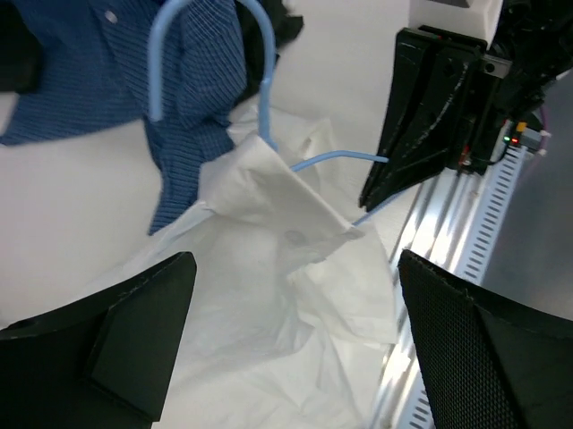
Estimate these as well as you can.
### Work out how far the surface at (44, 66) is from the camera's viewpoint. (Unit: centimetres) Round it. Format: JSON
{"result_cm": 58}

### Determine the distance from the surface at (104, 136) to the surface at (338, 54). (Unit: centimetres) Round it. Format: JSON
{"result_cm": 41}

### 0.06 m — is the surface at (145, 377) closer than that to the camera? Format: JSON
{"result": false}

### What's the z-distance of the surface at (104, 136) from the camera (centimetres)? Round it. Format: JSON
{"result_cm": 55}

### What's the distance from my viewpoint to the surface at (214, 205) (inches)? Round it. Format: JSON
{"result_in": 7}

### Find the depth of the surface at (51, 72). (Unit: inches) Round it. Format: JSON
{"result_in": 23}

